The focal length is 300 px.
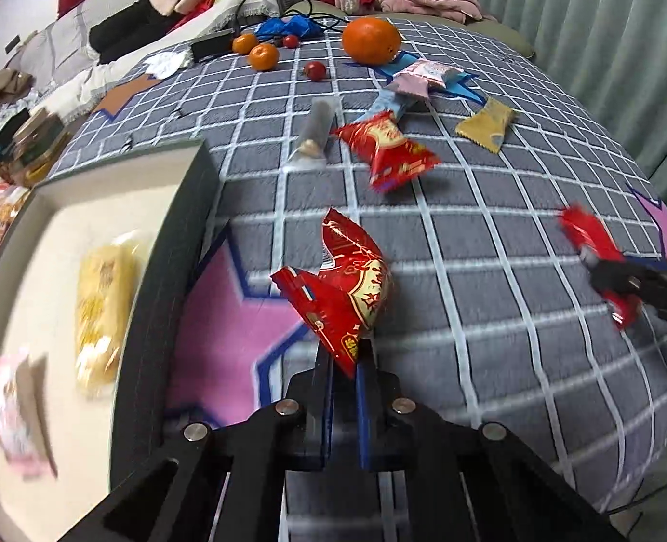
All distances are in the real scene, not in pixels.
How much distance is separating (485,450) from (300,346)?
0.294 ft

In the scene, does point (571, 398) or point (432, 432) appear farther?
point (571, 398)

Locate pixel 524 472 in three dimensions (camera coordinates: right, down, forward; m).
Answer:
(0.044, 0.047, 0.047)

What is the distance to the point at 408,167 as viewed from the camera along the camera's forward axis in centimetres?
16.0

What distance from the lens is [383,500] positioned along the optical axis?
0.294 feet

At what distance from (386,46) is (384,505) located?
373 millimetres

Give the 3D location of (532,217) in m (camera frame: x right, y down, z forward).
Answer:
(0.135, -0.037, 0.166)

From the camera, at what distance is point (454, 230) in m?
0.16

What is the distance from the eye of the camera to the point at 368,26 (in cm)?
23.7

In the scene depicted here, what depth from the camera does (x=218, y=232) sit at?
16.2cm

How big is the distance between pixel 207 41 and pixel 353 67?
0.24m

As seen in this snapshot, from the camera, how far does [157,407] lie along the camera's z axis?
0.10 meters

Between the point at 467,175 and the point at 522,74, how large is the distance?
13.90 inches

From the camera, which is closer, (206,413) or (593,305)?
(206,413)

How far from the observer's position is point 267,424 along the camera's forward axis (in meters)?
0.07

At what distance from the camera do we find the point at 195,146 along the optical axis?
15.7 cm

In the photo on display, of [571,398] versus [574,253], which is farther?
[574,253]

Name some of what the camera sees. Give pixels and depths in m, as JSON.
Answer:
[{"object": "red-and-gold snack packet", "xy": [345, 292], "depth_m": 0.108}, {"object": "open box", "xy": [176, 253], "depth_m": 0.131}]
